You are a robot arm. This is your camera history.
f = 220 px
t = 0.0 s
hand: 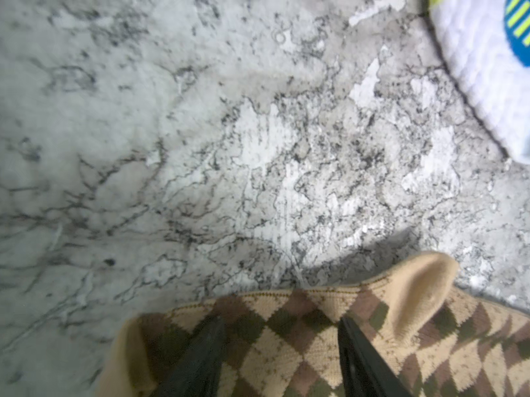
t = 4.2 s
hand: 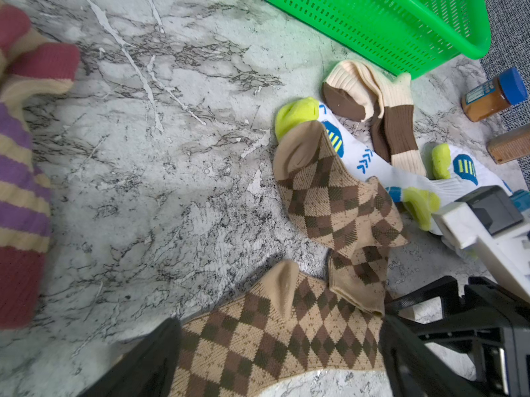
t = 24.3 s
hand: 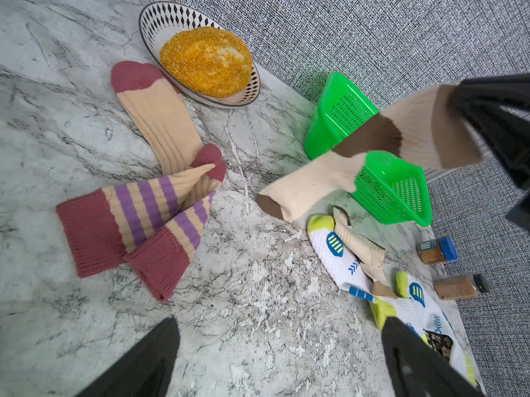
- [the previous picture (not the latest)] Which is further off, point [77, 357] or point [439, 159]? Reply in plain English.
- As for point [77, 357] and point [439, 159], the farther away is point [439, 159].
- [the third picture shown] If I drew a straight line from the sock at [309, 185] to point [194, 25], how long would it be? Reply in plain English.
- The sock at [309, 185] and point [194, 25] are 36.9 cm apart.
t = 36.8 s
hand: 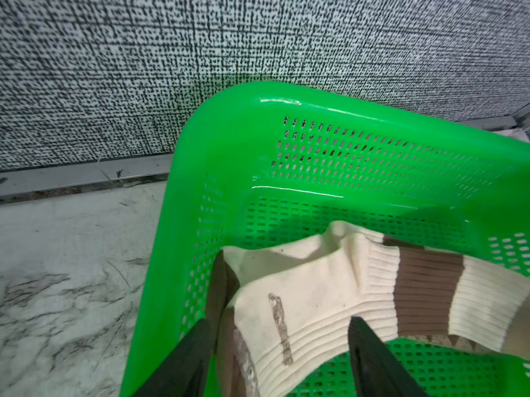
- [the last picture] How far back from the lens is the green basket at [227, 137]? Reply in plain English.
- From the lens, the green basket at [227, 137] is about 15.6 cm away.
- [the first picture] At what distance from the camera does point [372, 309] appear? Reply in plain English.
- Looking through the camera, point [372, 309] is about 10.0 cm away.
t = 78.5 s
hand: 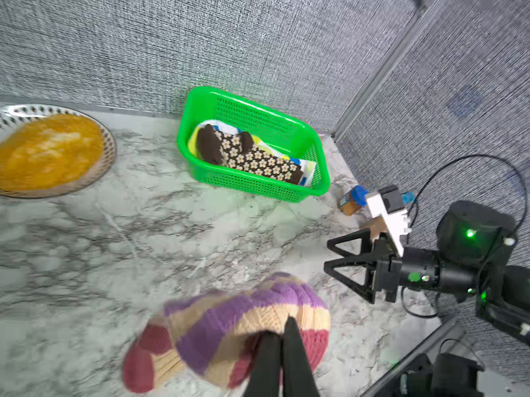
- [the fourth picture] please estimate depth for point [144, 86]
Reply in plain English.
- Along the camera's viewing axis, point [144, 86] is 18.4 cm out.
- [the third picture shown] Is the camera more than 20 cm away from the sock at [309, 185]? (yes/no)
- yes
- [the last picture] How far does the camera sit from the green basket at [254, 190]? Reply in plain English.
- The green basket at [254, 190] sits 55.4 cm from the camera.
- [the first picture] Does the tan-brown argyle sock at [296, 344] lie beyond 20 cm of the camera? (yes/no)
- no
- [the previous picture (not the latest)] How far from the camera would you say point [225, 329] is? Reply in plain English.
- In camera coordinates, point [225, 329] has a depth of 13.7 cm.
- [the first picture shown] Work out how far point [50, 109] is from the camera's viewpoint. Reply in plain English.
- Relative to the camera, point [50, 109] sits at a depth of 8.0 cm.
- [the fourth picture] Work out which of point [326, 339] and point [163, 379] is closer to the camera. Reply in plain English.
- Of the two, point [326, 339] and point [163, 379], the one nearest the camera is point [163, 379].
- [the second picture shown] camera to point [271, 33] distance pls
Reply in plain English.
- Point [271, 33] lies at roughly 28.2 cm from the camera.
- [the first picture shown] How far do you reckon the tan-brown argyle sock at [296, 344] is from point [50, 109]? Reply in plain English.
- Taking depth into account, the tan-brown argyle sock at [296, 344] and point [50, 109] are 12.4 cm apart.
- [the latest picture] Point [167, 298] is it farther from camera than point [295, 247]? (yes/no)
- no
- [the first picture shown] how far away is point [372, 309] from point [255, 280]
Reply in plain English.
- As the crow flies, point [255, 280] to point [372, 309] is 5.5 cm.
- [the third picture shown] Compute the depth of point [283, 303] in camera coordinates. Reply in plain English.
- Point [283, 303] lies at roughly 31.6 cm from the camera.
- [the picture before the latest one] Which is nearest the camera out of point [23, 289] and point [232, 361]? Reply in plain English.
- Of point [23, 289] and point [232, 361], the shallower in depth is point [232, 361].
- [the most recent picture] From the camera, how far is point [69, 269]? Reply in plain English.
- The z-distance from the camera to point [69, 269] is 35.1 cm.
